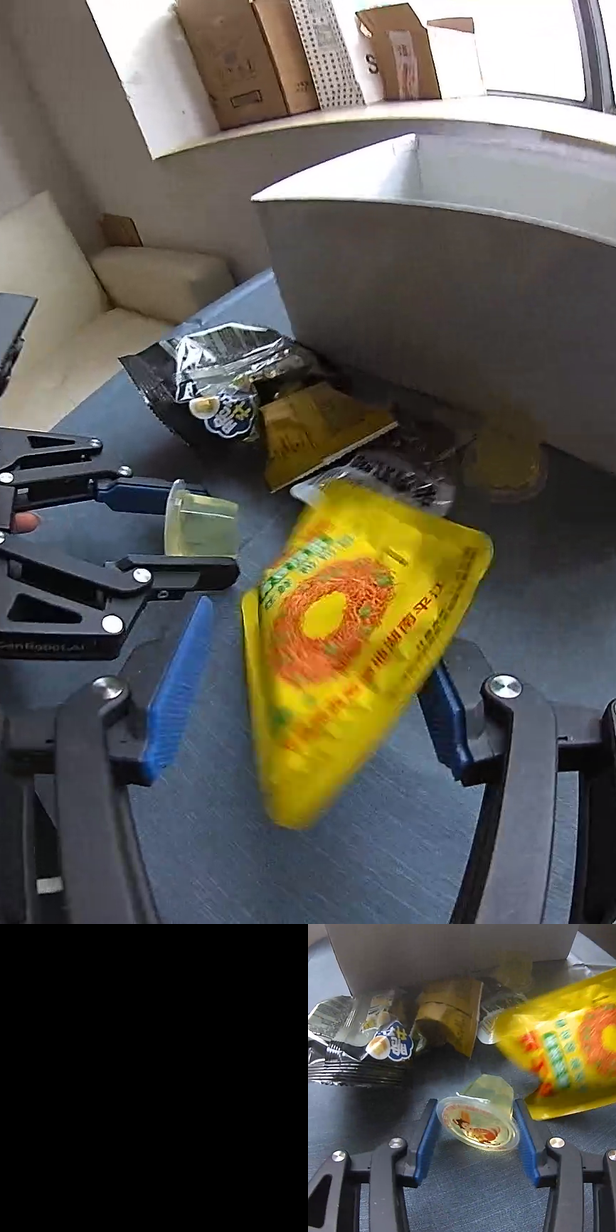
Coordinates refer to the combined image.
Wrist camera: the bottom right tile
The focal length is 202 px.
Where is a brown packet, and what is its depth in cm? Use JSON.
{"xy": [447, 1015], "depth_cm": 13.1}
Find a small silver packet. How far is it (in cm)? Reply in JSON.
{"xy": [497, 1008], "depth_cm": 15.9}
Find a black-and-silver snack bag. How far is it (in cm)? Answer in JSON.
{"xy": [349, 1041], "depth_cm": 10.7}
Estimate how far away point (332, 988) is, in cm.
19.1
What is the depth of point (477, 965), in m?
0.21
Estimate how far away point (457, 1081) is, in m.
0.14
